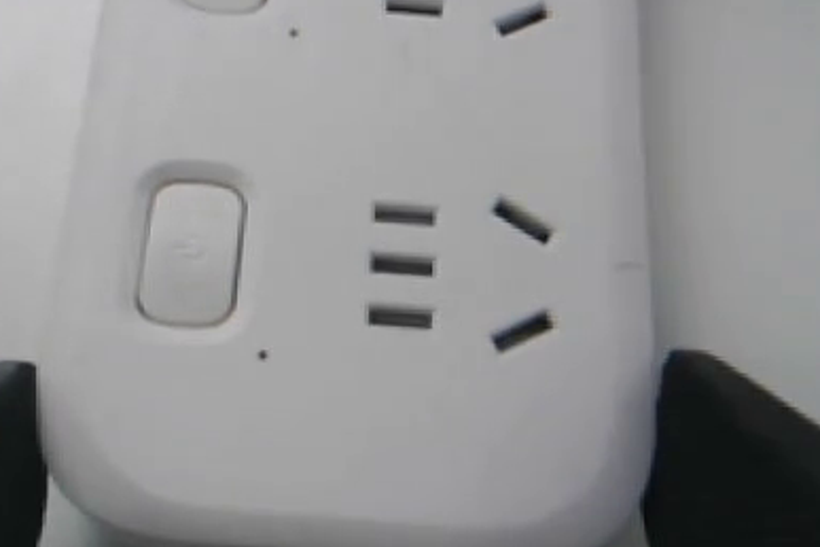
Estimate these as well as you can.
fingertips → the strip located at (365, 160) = 4cm.
